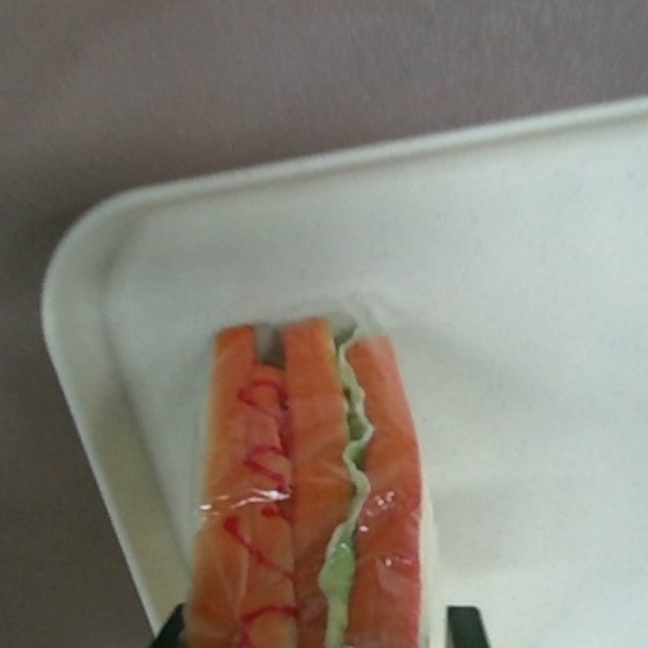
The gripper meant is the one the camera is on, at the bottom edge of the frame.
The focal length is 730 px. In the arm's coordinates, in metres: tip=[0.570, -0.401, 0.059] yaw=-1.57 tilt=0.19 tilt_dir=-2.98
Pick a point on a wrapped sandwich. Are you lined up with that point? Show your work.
Wrapped sandwich: at (308, 585)
Going straight down, the gripper lands at: (337, 515)
Offset right in the image ≈ -0.003 m
Offset up in the image ≈ 0.027 m, after correcting for the viewing angle (in raw pixels, the point is below the landing spot)
Image right, in the arm's axes = (cos(yaw), sin(yaw)) = (cos(-1.57), sin(-1.57)) = (0.001, -1.000)
Image up, in the arm's axes = (-sin(yaw), cos(yaw)) = (1.000, 0.001)
Move = offset right × image right + offset up × image up = -0.003 × (0.001, -1.000) + 0.027 × (1.000, 0.001) = (0.027, 0.003) m
Goal = tip + move = (0.570, -0.401) + (0.027, 0.003) = (0.597, -0.398) m
Length of the move = √(0.027² + 0.003²) = 0.027 m
Lined up (within 0.02 m)? 0.027 ≥ 0.02, so no
